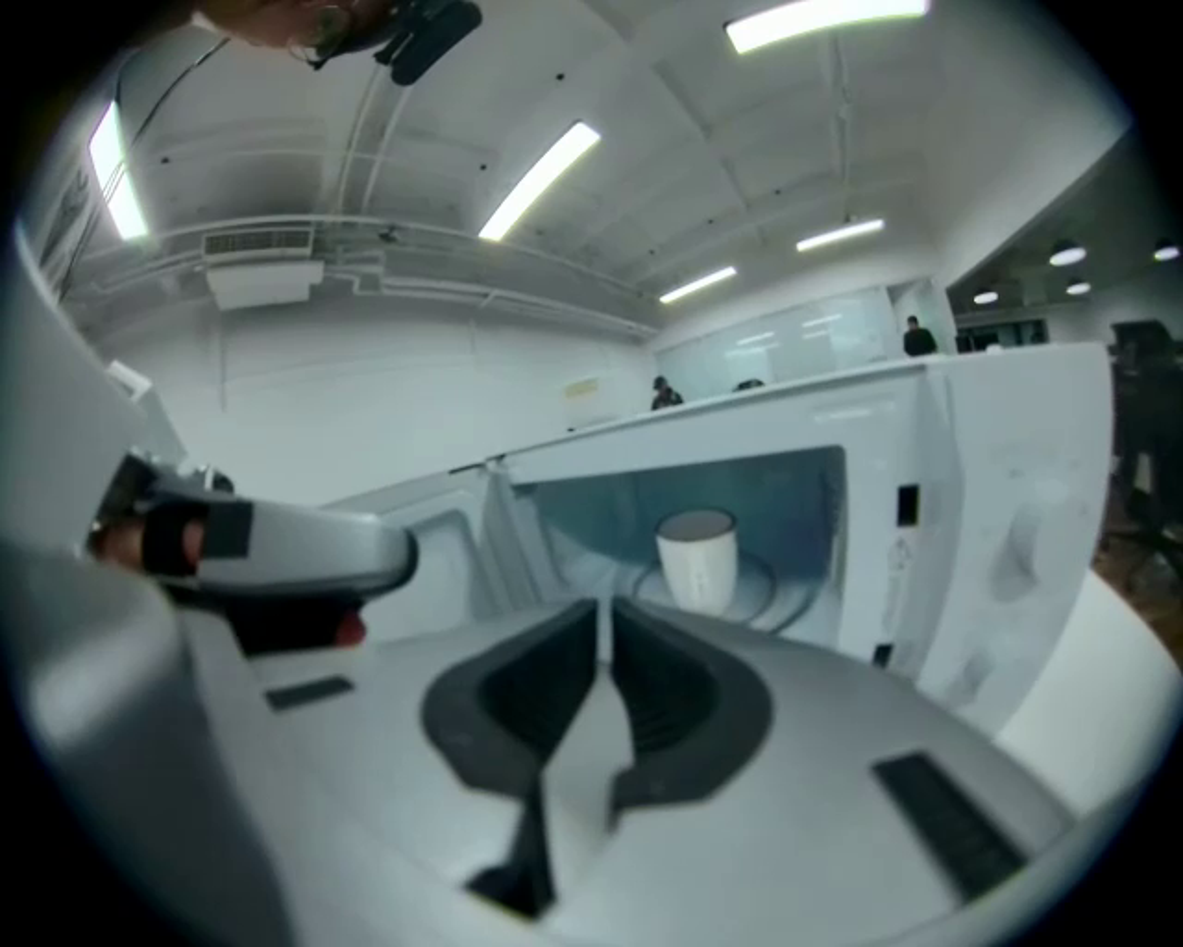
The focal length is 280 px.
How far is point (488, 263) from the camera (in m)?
2.874
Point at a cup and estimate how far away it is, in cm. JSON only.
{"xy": [697, 555], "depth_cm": 22.0}
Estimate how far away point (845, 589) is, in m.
0.120
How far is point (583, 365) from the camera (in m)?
4.235
